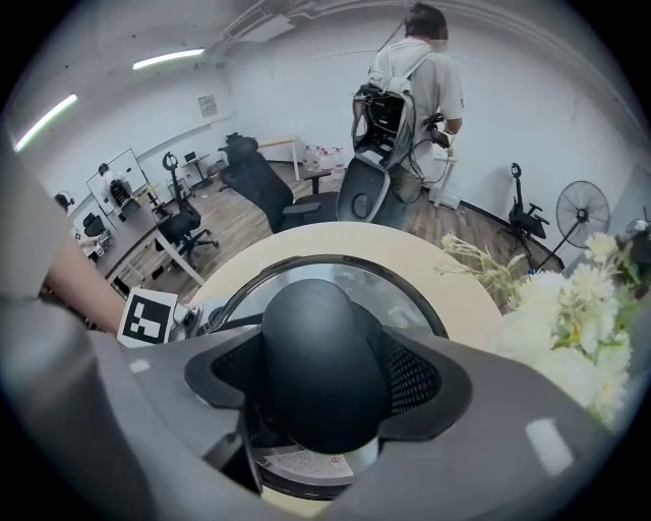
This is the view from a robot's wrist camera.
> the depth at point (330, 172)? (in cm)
123.6
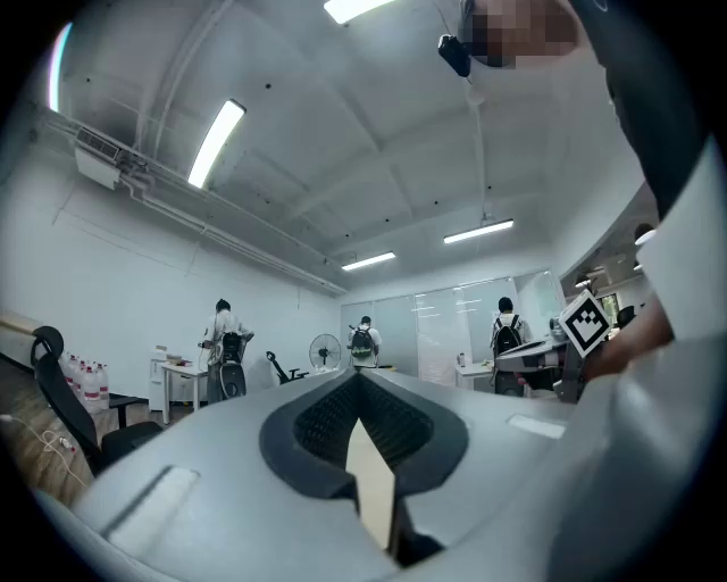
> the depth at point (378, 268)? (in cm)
505.0
